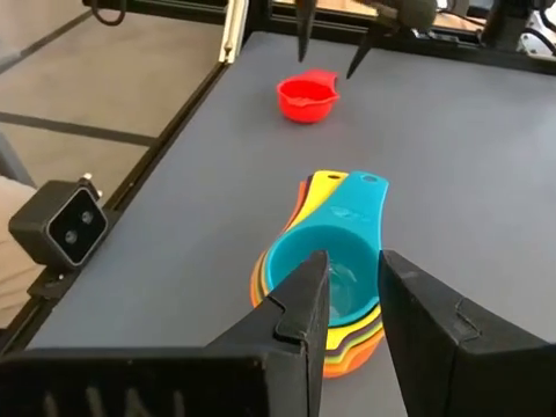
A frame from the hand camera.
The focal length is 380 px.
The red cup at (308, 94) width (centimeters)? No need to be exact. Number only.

7

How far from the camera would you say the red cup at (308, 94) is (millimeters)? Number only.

424

